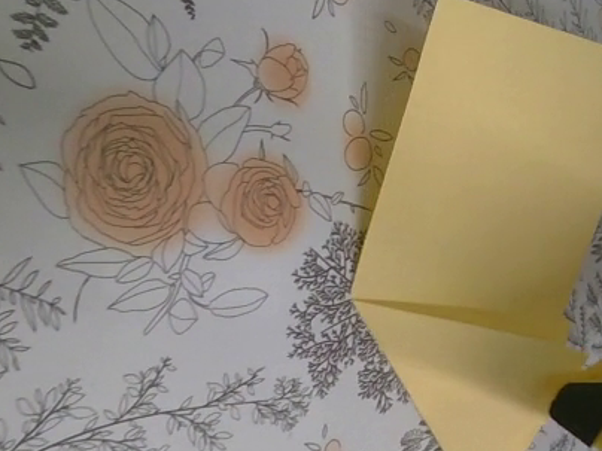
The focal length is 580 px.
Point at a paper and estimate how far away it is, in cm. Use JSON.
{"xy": [520, 118], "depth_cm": 19.3}
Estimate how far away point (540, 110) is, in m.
0.192
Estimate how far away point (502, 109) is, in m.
0.191
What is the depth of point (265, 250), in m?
0.178
